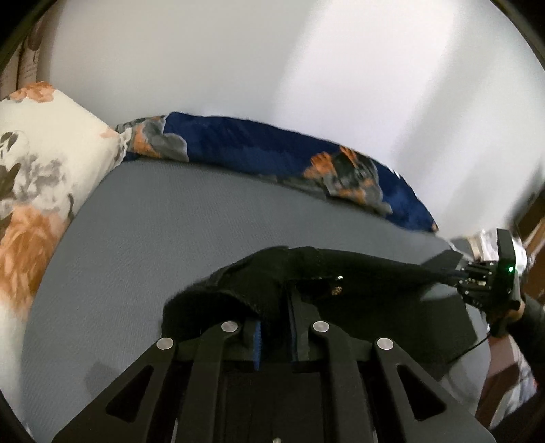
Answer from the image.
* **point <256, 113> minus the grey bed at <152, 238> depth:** 7.8 inches
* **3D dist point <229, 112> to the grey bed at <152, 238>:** 13.6 inches
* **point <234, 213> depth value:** 14.1 inches
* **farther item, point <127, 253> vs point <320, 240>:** point <320, 240>
